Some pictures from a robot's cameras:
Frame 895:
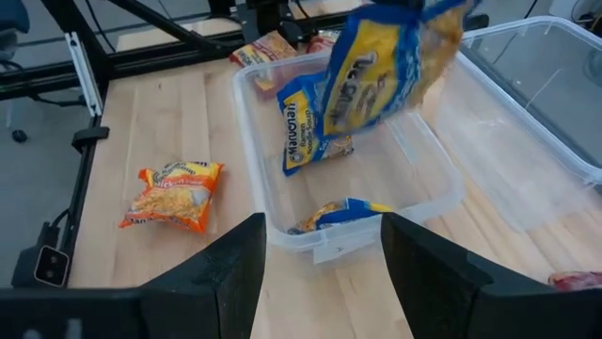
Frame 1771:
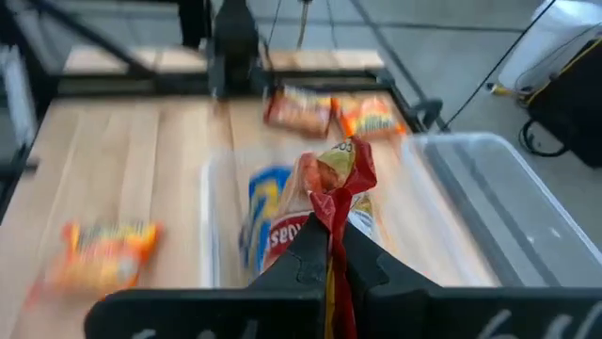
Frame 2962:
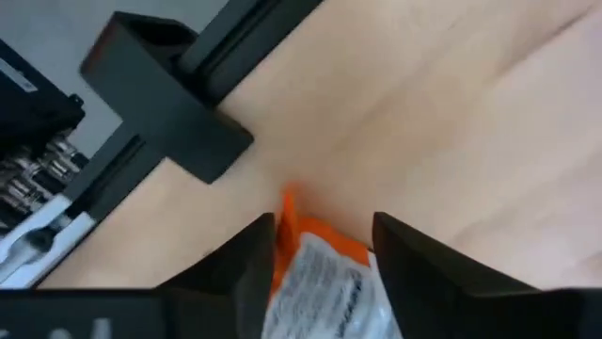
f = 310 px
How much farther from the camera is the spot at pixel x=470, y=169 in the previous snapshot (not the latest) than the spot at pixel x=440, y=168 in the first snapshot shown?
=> 8.2 in
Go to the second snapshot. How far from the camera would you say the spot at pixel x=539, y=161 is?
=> 78.9 in
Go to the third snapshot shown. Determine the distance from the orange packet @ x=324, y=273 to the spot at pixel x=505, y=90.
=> 3.4 in
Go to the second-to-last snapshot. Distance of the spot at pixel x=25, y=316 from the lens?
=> 14.4 in
